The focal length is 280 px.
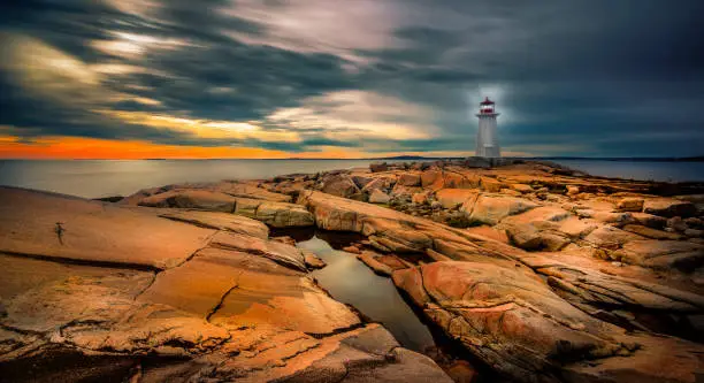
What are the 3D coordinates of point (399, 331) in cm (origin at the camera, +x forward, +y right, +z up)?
(856, 146, -429)

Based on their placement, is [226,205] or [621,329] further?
[226,205]

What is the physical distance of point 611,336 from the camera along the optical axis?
6.82 meters

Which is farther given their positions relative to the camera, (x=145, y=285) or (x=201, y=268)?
(x=201, y=268)

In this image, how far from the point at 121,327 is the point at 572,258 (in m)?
16.1

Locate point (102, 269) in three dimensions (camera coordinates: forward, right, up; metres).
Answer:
(6.79, -6.03, -1.90)

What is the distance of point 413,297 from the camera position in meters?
10.0

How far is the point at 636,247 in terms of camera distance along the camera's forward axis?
12.6 meters

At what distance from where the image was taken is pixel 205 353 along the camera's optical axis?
4.61 m

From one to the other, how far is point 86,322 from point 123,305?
0.71 metres

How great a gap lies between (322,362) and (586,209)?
19353 mm

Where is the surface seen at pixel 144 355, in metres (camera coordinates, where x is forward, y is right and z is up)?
(4.29, -3.18, -2.52)

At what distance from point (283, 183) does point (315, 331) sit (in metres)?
32.1

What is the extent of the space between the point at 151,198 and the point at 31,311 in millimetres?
17598

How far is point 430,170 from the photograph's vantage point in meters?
33.4

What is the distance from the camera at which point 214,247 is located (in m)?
9.84

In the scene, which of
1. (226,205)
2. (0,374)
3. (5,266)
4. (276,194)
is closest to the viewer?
(0,374)

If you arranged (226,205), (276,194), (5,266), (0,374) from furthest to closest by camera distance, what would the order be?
(276,194) → (226,205) → (5,266) → (0,374)

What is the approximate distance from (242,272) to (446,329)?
6337mm

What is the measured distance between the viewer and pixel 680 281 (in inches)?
422

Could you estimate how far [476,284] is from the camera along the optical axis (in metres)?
8.55

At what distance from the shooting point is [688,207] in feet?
54.3

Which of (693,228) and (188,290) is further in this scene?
(693,228)
